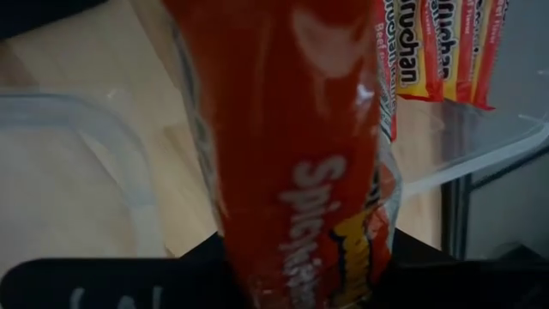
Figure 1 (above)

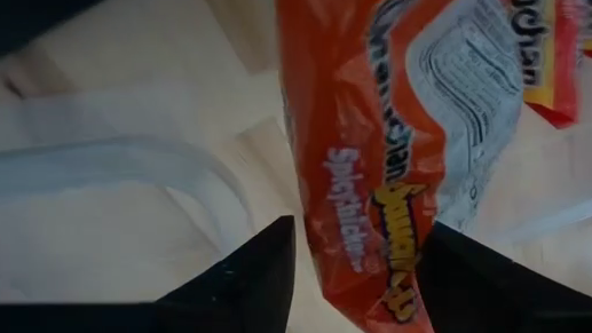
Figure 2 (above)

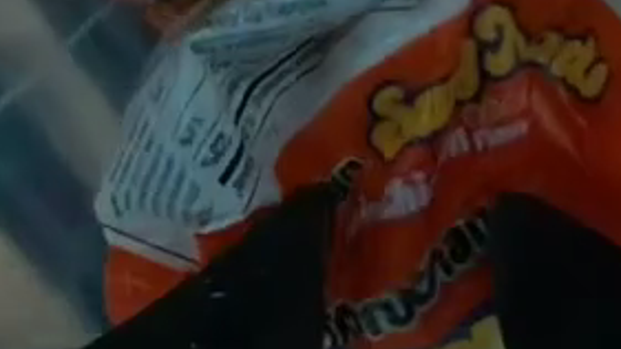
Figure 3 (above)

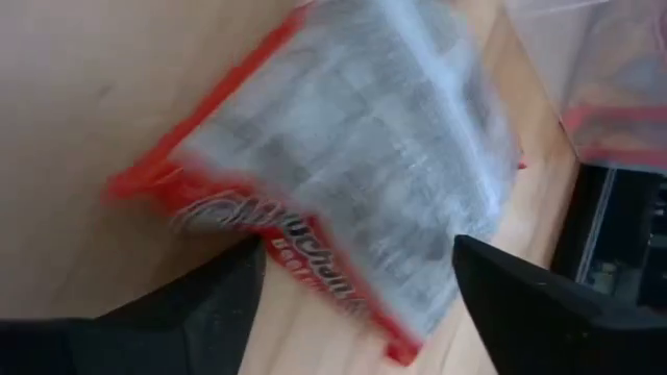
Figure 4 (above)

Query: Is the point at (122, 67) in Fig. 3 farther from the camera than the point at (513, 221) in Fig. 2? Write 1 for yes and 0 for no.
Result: 0
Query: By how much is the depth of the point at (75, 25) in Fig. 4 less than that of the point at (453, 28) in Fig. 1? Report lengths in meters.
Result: 0.124
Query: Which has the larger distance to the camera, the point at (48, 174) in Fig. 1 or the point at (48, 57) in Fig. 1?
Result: point at (48, 174) in Fig. 1
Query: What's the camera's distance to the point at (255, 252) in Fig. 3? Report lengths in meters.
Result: 0.083
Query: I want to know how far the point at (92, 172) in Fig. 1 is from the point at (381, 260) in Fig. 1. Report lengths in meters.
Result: 0.291
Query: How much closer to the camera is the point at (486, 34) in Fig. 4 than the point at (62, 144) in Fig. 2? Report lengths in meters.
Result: 0.092
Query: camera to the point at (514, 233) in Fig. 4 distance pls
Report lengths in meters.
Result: 0.217
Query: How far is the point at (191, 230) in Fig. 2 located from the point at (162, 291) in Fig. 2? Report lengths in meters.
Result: 0.072
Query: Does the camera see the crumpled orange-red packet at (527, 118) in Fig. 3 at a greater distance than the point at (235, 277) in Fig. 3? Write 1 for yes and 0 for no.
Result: 1
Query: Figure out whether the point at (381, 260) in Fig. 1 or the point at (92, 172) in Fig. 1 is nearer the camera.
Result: point at (381, 260) in Fig. 1
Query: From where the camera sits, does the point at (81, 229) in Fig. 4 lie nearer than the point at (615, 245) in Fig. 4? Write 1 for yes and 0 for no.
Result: 1
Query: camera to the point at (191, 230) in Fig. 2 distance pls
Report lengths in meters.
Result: 0.308
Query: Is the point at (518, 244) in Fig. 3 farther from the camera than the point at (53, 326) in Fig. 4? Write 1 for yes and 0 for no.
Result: 1
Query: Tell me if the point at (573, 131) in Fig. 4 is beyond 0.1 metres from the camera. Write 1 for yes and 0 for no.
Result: 1
